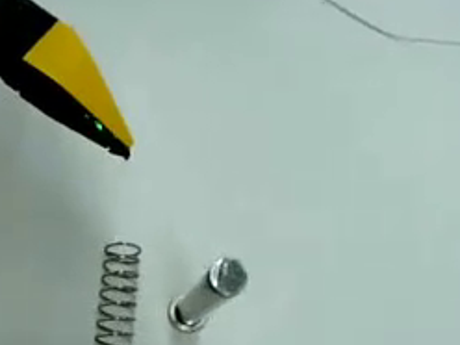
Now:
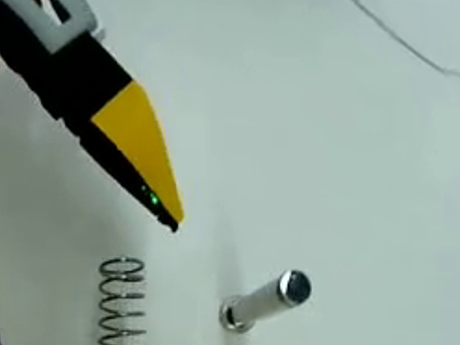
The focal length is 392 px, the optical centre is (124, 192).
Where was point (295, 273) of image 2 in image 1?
[228, 261]
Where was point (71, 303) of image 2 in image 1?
[14, 315]
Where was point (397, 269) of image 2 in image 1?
[364, 247]
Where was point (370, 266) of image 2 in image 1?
[332, 246]
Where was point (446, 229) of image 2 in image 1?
[414, 198]
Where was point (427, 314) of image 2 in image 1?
[403, 289]
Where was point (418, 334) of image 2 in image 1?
[395, 312]
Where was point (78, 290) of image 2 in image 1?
[21, 301]
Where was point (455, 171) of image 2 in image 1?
[419, 138]
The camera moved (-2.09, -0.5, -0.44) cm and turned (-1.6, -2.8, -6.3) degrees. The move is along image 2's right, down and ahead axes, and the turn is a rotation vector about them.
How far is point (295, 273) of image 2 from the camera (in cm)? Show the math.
Match in image 1: (228, 261)
Lens distortion: too large to triangulate
Depth ≈ 11.5 cm
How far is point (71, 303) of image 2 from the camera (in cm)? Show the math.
Match in image 1: (14, 315)
Lens distortion: too large to triangulate
Depth ≈ 16.3 cm
